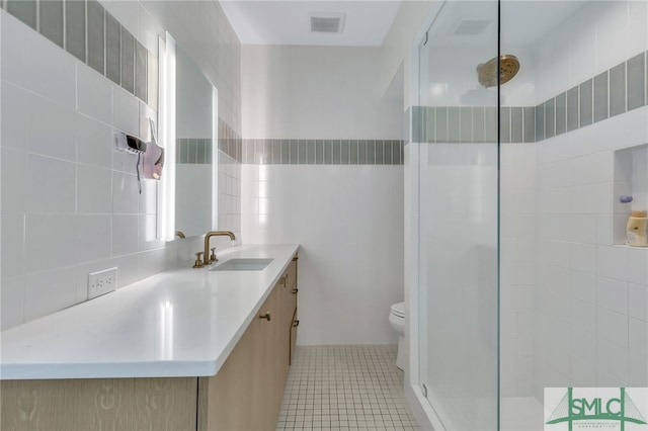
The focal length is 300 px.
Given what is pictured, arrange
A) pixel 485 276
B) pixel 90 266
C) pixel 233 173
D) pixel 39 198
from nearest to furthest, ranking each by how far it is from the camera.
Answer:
pixel 39 198 < pixel 90 266 < pixel 485 276 < pixel 233 173

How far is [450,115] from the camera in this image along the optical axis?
147cm

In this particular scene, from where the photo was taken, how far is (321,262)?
2.77 metres

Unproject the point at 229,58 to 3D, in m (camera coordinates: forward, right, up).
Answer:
(2.45, -0.77, 1.29)

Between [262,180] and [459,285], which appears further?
[262,180]

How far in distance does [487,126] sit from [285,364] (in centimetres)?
174

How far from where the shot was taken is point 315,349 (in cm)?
269

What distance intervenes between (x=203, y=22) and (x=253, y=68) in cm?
87

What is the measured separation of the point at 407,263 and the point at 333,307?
1.05 m

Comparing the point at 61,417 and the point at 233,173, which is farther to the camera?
the point at 233,173

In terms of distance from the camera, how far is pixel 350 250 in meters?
2.78

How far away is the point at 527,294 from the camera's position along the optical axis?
207 cm

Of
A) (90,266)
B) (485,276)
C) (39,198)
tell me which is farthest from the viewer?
(485,276)

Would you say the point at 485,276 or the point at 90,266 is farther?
the point at 485,276

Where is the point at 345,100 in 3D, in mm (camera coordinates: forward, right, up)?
(2781, 203, 1069)

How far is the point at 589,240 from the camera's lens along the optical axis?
1.65 meters

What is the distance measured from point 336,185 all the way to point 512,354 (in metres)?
1.86

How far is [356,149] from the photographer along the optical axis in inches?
109

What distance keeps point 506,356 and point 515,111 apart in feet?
5.57

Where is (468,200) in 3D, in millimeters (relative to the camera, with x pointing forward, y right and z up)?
(1323, 639, 65)

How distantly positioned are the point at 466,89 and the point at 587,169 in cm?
95

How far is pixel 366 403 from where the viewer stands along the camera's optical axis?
6.30 ft

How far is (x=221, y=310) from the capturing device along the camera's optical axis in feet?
3.04
